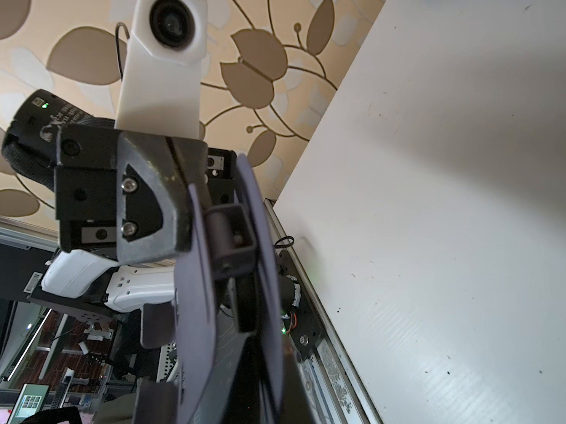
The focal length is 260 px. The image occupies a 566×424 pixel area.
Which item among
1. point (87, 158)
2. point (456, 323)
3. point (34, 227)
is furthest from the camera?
point (34, 227)

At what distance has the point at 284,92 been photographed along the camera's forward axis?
61.7 cm

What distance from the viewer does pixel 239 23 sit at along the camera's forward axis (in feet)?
1.739

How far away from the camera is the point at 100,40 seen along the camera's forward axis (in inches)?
18.78

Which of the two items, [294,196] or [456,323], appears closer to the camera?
[456,323]

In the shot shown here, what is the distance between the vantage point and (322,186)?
0.521 m

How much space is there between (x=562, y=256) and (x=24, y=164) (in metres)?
0.437

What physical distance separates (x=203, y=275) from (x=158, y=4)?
0.142m

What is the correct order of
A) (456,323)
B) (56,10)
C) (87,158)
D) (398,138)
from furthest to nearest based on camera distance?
(56,10) → (398,138) → (456,323) → (87,158)

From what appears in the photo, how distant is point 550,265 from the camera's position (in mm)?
217

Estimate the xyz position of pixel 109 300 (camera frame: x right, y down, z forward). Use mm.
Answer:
(-274, 129, 389)

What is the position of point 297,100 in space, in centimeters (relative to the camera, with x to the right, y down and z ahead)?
(3.4, -25.9, 63.6)

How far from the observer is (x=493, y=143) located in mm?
279

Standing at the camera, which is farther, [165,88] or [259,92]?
[259,92]

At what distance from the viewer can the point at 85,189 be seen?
0.463 feet

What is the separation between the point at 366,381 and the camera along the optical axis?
314 millimetres

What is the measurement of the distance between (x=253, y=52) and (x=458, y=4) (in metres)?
0.370

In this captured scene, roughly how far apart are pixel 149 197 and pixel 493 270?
0.291m

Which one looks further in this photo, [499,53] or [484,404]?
[499,53]

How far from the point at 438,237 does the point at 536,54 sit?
195 millimetres

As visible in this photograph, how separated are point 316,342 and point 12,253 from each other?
0.742 metres

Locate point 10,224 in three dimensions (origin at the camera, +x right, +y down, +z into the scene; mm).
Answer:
(-651, 27, 571)

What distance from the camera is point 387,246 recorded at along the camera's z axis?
34.8 cm
